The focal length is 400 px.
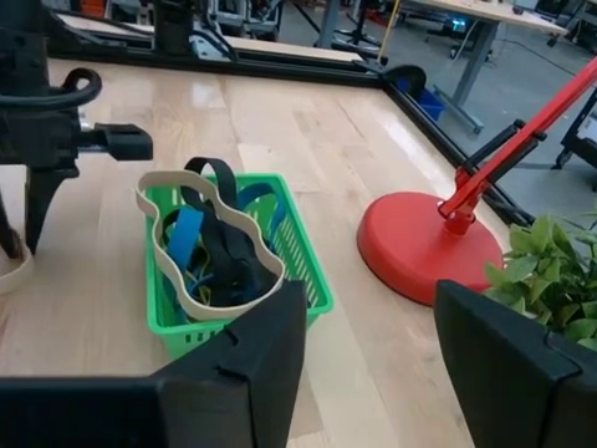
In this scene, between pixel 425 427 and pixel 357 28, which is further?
pixel 357 28

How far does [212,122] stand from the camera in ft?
1.715

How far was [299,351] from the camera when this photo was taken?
0.093 metres

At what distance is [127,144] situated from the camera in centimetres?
31.3

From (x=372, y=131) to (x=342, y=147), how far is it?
8.2cm

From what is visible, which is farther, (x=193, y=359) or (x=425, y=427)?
(x=425, y=427)

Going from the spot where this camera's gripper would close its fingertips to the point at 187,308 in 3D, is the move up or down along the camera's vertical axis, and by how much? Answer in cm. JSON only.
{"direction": "down", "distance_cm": 3.1}

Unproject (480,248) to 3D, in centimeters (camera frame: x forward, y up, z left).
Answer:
(38.4, -2.4, -18.0)

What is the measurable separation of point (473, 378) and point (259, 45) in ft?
2.531

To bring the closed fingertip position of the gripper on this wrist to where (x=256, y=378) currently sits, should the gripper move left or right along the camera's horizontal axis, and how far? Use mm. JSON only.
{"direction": "left", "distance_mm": 25}

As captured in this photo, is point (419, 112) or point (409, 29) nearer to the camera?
point (419, 112)

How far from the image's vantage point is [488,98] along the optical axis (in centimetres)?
334.5

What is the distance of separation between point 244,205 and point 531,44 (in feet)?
20.123

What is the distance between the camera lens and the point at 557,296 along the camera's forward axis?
0.773 feet

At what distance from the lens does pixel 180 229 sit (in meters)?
0.264

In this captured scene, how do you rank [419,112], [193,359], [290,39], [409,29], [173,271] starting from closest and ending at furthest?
[193,359]
[173,271]
[419,112]
[290,39]
[409,29]

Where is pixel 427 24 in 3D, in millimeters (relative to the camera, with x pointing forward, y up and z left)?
(4429, 2262, -1461)

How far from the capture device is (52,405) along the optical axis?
0.036 meters

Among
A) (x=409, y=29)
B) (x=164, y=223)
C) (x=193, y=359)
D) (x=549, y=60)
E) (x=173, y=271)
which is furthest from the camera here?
(x=549, y=60)

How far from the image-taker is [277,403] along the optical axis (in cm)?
7.5

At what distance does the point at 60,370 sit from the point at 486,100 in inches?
145.85

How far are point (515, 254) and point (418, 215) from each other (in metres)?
0.152

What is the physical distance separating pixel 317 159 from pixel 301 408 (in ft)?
1.029

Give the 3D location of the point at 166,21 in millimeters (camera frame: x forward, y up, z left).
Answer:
(594, 292, 190)

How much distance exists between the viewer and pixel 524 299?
0.235 m

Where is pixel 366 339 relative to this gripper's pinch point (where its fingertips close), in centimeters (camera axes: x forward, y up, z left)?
(21.0, -7.3, -3.5)

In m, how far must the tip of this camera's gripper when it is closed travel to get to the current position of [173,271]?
0.171
